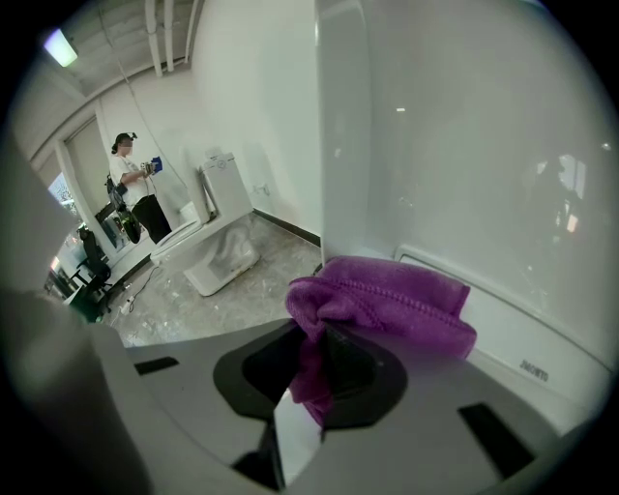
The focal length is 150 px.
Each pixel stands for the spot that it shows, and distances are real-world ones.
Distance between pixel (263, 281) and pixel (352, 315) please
Looks like 33.6 inches.
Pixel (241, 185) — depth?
Looks like 28.0 inches.
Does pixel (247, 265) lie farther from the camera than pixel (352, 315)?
yes
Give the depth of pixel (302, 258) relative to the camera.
Maybe 37.7 inches.
